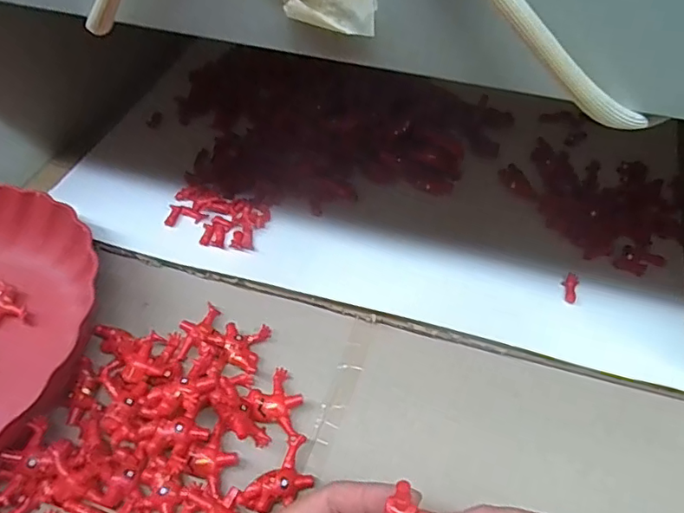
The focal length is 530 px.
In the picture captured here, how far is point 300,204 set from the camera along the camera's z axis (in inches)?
17.68

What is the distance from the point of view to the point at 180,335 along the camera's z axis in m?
0.390

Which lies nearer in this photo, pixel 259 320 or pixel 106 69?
pixel 259 320

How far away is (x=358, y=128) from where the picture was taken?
0.470 metres

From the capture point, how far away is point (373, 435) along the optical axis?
0.345 metres

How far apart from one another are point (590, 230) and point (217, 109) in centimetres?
35.7

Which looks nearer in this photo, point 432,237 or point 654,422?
point 654,422

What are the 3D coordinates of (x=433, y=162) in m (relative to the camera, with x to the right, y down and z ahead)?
(0.079, -0.081, 0.449)

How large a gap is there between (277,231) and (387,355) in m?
0.135

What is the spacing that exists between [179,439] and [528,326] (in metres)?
0.238

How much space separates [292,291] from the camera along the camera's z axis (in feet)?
1.338

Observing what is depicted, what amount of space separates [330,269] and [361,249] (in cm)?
3.0

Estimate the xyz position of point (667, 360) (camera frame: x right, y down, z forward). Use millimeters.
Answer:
(217, 70, 342)

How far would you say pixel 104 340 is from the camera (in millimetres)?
394

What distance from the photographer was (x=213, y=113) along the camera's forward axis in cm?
51.9

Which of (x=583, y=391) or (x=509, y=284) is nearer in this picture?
(x=583, y=391)

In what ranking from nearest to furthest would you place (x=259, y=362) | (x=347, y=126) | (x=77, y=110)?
(x=259, y=362) → (x=347, y=126) → (x=77, y=110)

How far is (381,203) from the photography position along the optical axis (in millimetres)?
443

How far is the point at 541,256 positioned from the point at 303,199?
0.649 feet

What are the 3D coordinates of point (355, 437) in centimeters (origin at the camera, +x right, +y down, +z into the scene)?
(1.0, 11.4, 34.6)

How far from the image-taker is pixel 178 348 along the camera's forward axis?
0.386m

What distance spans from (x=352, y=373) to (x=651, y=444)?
19.6 centimetres

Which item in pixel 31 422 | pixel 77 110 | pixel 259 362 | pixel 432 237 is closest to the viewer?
pixel 31 422
